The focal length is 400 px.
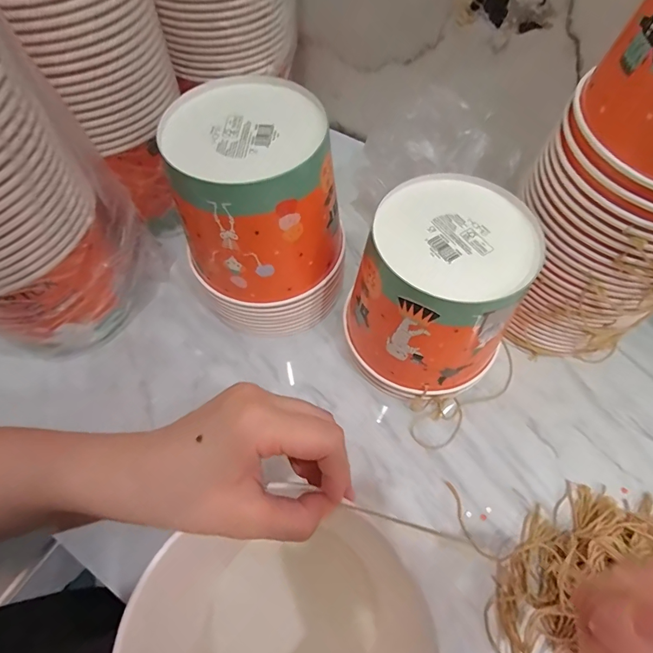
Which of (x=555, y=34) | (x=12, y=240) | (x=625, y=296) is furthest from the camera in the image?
(x=555, y=34)

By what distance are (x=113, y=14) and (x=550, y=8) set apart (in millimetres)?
391

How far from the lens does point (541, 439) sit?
39.4cm

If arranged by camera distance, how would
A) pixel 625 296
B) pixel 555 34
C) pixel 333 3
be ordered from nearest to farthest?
pixel 625 296
pixel 555 34
pixel 333 3

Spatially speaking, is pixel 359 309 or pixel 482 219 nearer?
pixel 482 219

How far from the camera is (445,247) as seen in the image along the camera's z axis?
31.3cm

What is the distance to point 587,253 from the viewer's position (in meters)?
0.318

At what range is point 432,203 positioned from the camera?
33.3 cm

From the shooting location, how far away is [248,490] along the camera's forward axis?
211 mm

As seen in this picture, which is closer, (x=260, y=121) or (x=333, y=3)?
(x=260, y=121)

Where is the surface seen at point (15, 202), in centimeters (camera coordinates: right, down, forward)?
(-22.0, -8.8, 28.3)

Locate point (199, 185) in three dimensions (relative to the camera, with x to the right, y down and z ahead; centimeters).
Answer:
(-9.1, -10.1, 28.7)

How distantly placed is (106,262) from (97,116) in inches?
5.20

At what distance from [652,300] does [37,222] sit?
49.6cm

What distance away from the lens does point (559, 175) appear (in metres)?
0.310

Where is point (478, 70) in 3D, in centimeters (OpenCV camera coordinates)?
(16.9, -28.4, 44.2)

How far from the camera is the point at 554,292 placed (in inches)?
14.21

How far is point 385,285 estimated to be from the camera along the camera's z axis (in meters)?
0.307

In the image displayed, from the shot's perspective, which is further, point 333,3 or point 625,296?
point 333,3

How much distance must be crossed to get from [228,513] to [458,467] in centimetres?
25.0

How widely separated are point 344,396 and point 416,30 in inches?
23.95

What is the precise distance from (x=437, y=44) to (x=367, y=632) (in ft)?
1.912

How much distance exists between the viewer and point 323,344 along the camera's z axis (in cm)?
43.5
